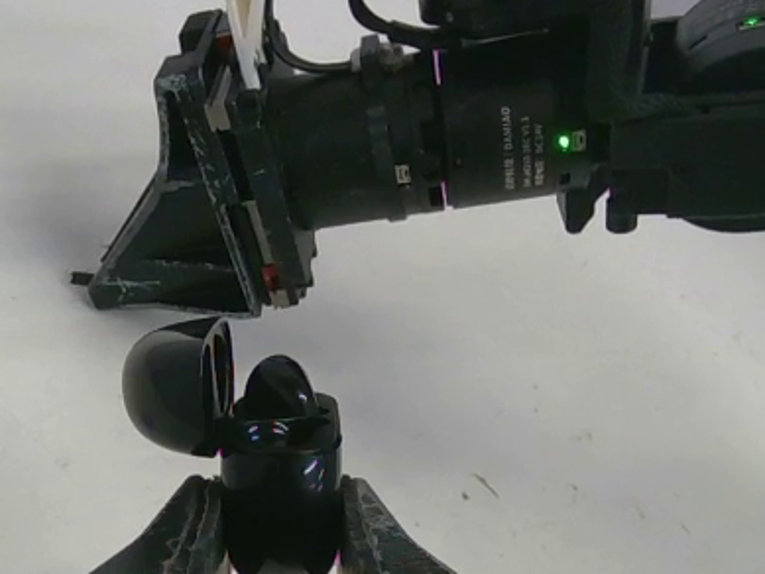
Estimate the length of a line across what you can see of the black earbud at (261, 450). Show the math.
Actual size ≈ 4.7 cm
Opposite edges: (174, 326), (335, 556)
Size in pixels = √((335 - 174)² + (556 - 326)²) = 281 px
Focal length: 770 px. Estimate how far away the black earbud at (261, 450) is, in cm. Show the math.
Depth = focal length × actual size / size in pixels = 770 × 4.7 / 281 = 12.9 cm
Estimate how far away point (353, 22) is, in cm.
60.2
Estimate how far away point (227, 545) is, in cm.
13.1
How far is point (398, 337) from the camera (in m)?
0.412
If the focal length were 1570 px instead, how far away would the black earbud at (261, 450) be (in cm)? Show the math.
Depth = focal length × actual size / size in pixels = 1570 × 4.7 / 281 = 26.3 cm
